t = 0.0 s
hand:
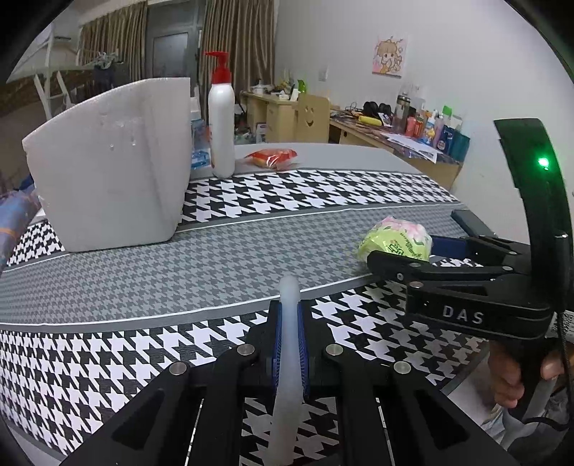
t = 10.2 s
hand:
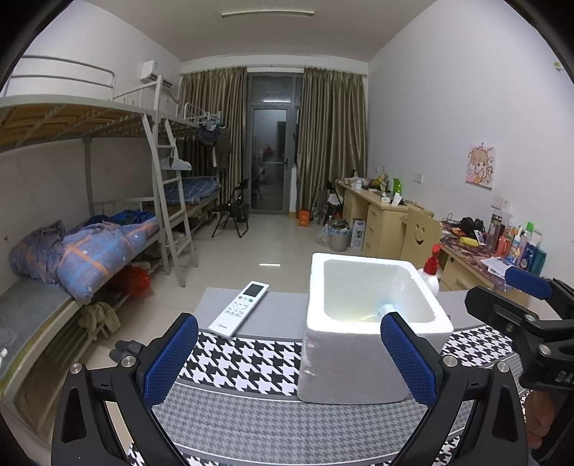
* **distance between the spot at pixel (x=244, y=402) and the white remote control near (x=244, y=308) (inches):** 8
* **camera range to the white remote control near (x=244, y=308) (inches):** 17
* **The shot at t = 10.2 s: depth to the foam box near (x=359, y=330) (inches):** 8
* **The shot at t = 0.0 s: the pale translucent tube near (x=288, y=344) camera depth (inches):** 4
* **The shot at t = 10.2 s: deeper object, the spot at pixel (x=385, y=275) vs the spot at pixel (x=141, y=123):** spot at pixel (x=141, y=123)
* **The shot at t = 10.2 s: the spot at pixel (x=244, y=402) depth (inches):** 10
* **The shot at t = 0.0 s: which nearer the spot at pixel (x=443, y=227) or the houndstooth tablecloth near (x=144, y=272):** houndstooth tablecloth near (x=144, y=272)
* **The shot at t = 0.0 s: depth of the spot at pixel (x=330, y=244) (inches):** 9
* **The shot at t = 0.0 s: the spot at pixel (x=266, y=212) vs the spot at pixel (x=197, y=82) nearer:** spot at pixel (x=266, y=212)
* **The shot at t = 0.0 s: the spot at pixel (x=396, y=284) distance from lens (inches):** 8
